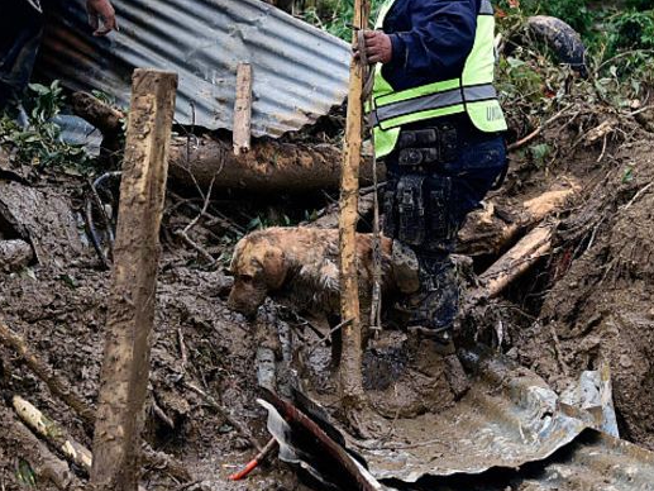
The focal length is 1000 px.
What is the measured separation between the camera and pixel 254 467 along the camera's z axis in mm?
3665

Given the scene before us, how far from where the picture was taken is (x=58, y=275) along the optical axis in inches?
171

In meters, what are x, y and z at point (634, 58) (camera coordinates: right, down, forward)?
(2.39, -1.46, 7.88)

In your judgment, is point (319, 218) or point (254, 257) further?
point (319, 218)

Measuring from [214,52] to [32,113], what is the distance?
1156 mm

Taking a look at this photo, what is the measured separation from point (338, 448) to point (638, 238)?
222 cm

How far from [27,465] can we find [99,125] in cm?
266

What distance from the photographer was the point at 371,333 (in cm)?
461

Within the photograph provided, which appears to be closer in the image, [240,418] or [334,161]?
[240,418]

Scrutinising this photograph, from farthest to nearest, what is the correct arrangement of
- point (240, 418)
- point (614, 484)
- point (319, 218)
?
1. point (319, 218)
2. point (240, 418)
3. point (614, 484)

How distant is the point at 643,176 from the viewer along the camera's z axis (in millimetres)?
5184

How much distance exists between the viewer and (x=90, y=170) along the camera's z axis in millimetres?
5312

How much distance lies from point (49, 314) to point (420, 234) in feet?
5.41

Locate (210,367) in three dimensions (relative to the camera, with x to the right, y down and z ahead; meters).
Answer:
(-0.51, 0.53, 4.39)

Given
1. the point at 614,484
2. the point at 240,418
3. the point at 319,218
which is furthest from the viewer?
the point at 319,218

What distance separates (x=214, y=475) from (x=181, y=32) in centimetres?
318

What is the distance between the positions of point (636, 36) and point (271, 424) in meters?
11.1

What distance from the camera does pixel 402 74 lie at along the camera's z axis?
445 centimetres

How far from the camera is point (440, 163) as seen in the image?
14.6 ft

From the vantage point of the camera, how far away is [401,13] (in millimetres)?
4502

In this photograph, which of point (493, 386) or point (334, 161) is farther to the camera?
point (334, 161)

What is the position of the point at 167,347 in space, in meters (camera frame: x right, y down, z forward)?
(-0.68, 0.43, 4.31)

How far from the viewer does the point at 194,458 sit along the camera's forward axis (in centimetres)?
381
